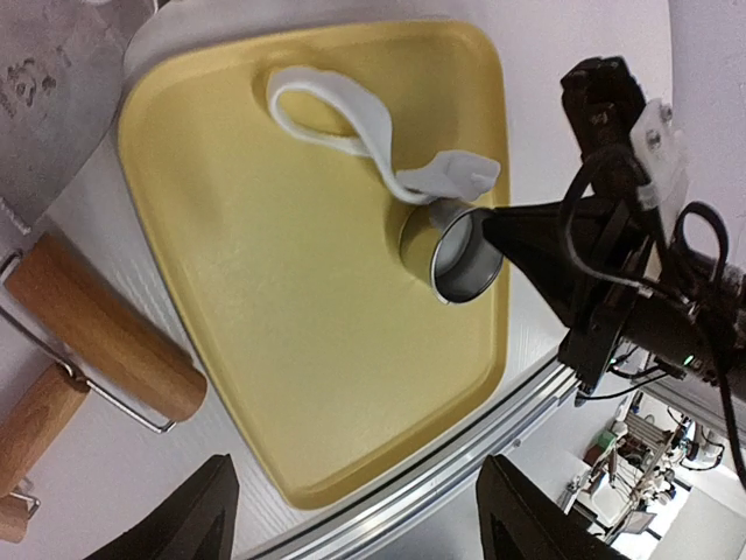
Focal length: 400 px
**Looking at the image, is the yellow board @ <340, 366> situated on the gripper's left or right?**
The answer is left.

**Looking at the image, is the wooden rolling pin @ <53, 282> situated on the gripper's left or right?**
The answer is left.

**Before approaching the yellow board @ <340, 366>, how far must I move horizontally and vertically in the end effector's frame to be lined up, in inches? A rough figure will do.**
The gripper should go 1 in left and 3 in down.

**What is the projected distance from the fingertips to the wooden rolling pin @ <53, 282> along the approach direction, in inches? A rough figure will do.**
Something like 2 in.

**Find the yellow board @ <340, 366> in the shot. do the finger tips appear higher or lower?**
In the shot, the finger tips appear lower than the yellow board @ <340, 366>.

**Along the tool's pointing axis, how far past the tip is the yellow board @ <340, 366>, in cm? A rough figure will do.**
Approximately 13 cm.

